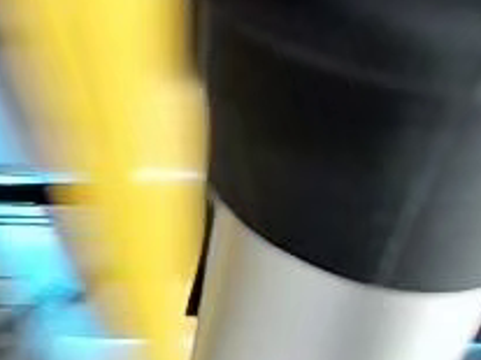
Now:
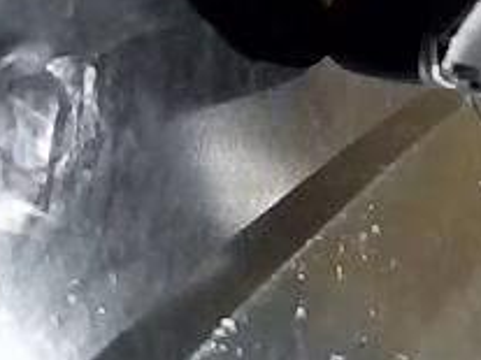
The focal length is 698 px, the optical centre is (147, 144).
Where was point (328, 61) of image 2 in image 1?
out of view
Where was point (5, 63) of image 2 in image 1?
out of view
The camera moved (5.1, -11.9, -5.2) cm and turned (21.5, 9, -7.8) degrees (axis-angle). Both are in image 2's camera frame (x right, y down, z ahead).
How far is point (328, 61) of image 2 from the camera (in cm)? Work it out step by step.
Match in image 1: out of view, so can't triangulate
Depth by eye ≈ 14.2 cm
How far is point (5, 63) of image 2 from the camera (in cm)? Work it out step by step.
Match in image 1: out of view, so can't triangulate
Depth by eye ≈ 10.6 cm
